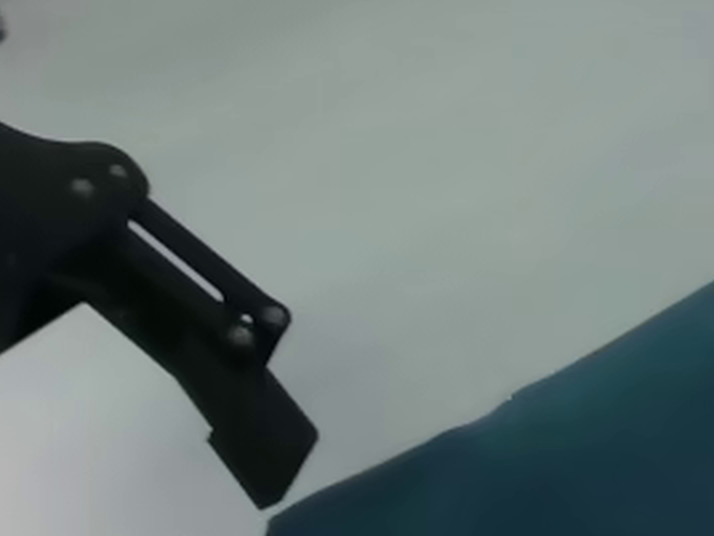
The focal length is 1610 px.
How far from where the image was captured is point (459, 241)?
20.64 inches

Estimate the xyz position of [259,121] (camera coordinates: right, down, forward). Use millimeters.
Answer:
(-38, -57, 620)

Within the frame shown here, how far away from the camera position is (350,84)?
0.62 m

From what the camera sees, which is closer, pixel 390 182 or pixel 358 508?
pixel 358 508

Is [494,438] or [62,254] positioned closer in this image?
[62,254]

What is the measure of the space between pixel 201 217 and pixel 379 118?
0.08 m

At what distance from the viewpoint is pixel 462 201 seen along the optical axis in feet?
1.77

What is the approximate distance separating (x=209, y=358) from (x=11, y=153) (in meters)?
0.05

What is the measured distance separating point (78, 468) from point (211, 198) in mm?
133

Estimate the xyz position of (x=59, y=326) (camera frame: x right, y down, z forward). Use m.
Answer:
(-0.100, 0.020, 0.547)

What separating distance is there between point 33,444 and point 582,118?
21.6cm

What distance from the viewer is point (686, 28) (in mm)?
588

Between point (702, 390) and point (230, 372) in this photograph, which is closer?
point (230, 372)

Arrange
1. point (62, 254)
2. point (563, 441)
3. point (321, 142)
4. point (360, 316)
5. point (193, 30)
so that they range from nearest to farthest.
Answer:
point (62, 254) < point (563, 441) < point (360, 316) < point (321, 142) < point (193, 30)

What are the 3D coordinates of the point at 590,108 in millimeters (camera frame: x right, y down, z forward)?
(82, -56, 564)

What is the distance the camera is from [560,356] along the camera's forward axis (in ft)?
1.54

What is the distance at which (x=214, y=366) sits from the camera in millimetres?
305

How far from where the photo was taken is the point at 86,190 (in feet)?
0.99

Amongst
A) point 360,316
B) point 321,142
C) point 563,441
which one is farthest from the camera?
point 321,142

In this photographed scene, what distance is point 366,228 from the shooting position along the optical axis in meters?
0.54

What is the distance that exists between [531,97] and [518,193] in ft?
0.19

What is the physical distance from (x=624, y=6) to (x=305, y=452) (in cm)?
35.8

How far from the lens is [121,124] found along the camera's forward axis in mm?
647
